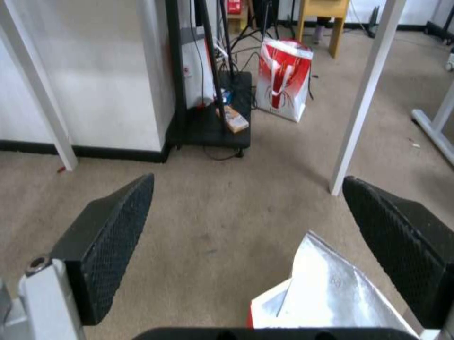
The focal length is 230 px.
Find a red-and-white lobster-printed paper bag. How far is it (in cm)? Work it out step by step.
Location: (286, 60)
Edges: (258, 77), (308, 83)
Size in the image = √((308 − 258)² + (83 − 77)²) = 50 px
Actual size ≈ 28.7 cm
Depth = focal length × actual size ÷ size in the image = 230 × 28.7 ÷ 50 = 132.0 cm
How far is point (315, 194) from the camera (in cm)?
101.8
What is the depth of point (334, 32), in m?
2.065
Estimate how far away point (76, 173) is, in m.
1.077
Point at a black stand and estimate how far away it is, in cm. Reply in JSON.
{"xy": [432, 29], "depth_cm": 251.2}
